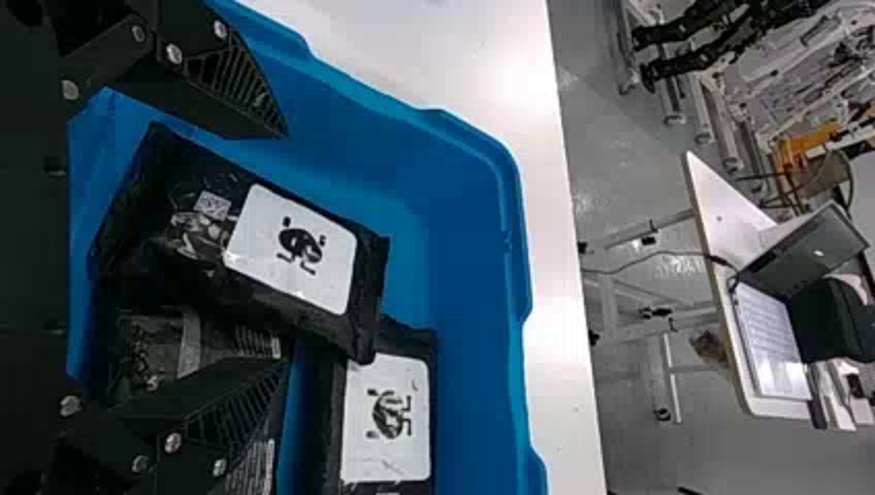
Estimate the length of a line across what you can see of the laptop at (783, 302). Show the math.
True span ≈ 36.3 cm
Endpoints: (754, 381), (818, 211)
Span in the image = √((818 − 754)² + (381 − 211)²) = 182 px
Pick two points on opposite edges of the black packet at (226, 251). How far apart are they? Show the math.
True span ≈ 13.1 cm
Endpoints: (117, 198), (379, 325)
Span in the image = √((379 − 117)² + (325 − 198)²) = 291 px
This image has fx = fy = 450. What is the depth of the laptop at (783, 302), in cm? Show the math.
Distance = focal length × true span ÷ span in the image = 450 × 36.3 ÷ 182 = 89.8 cm
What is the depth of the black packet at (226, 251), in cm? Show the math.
Distance = focal length × true span ÷ span in the image = 450 × 13.1 ÷ 291 = 20.3 cm
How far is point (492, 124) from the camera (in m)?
0.45
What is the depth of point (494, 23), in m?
0.51
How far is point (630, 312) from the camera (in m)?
2.12
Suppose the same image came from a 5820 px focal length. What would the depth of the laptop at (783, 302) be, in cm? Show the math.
Distance = focal length × true span ÷ span in the image = 5820 × 36.3 ÷ 182 = 1160.8 cm
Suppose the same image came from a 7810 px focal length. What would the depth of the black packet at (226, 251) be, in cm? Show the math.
Distance = focal length × true span ÷ span in the image = 7810 × 13.1 ÷ 291 = 351.6 cm
